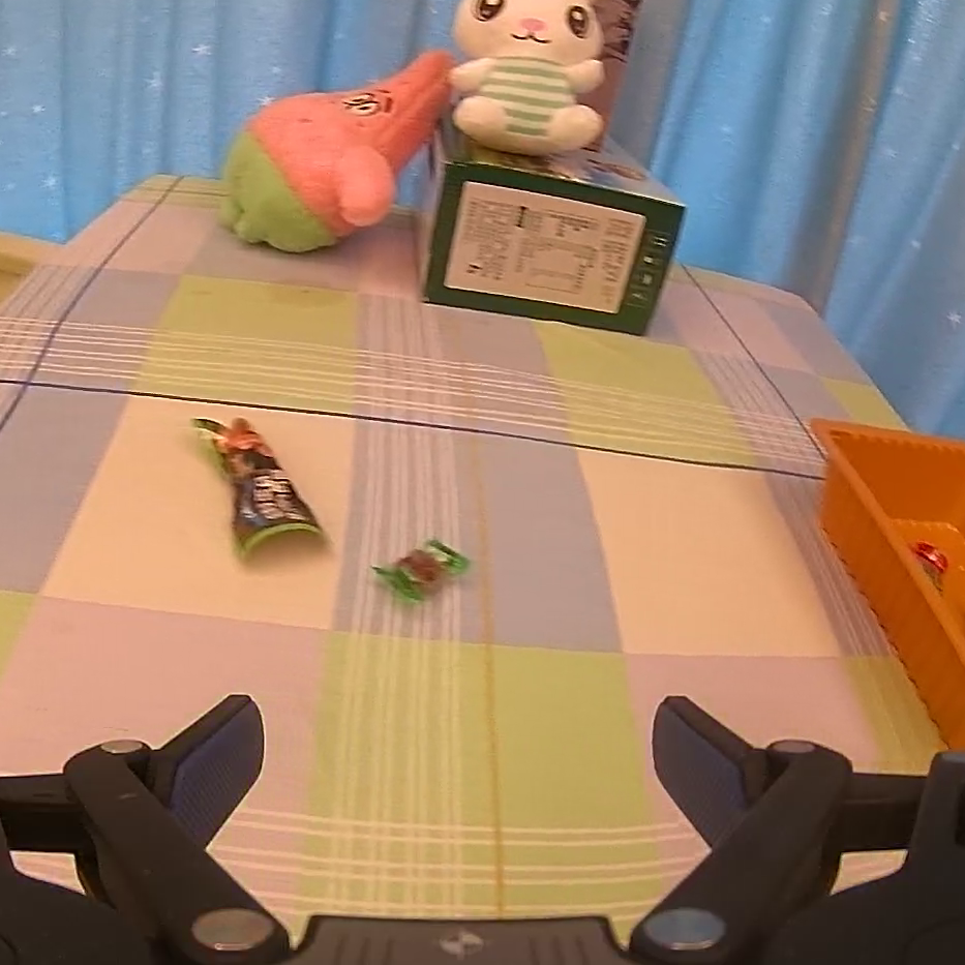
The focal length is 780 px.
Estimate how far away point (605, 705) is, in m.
0.36
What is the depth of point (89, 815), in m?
0.08
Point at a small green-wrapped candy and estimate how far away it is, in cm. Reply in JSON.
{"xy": [422, 571], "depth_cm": 38.4}
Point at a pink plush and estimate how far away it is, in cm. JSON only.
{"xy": [324, 157], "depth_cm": 59.6}
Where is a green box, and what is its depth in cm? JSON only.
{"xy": [551, 252], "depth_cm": 60.6}
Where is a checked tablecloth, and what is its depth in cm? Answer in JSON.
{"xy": [481, 695], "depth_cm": 35.2}
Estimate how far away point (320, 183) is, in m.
0.60
